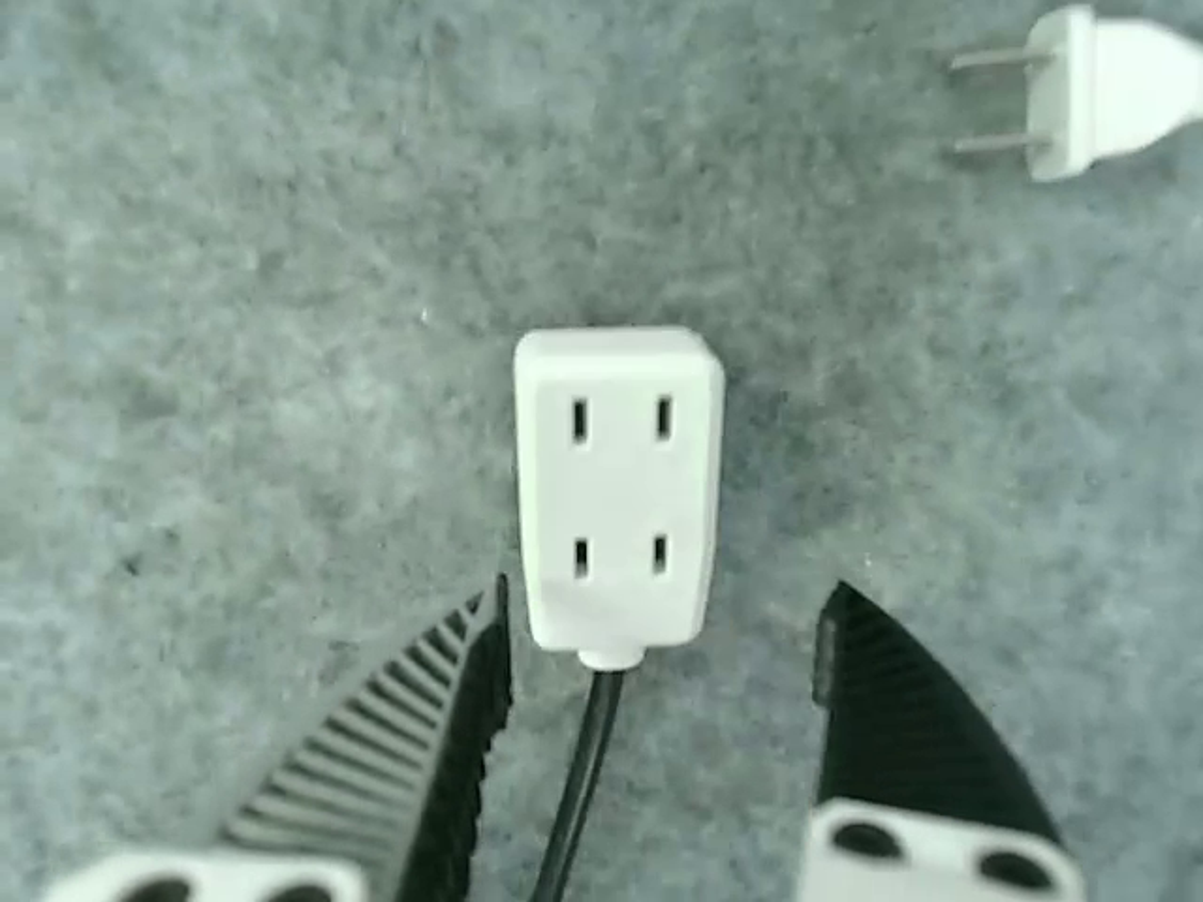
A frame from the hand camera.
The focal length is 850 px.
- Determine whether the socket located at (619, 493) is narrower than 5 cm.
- Yes
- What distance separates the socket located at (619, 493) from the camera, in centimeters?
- Somewhere near 12.4 cm.
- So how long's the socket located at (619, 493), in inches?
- I'd put the socket located at (619, 493) at 2.1 in.
